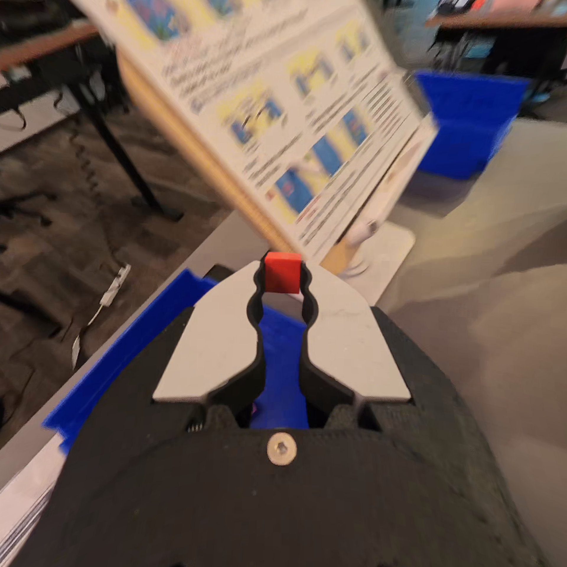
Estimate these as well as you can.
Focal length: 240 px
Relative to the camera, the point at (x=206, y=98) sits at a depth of 16.7 centimetres.
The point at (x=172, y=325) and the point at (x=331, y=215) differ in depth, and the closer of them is the point at (x=172, y=325).
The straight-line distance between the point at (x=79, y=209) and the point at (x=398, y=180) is 266.5 centimetres.
